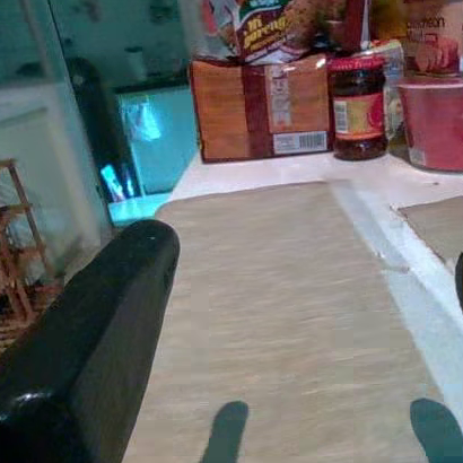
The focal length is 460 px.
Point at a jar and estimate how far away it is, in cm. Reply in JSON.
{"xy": [357, 77], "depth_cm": 47.6}
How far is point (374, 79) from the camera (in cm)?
47.9
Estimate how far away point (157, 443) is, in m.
0.172
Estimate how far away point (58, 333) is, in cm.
6.2
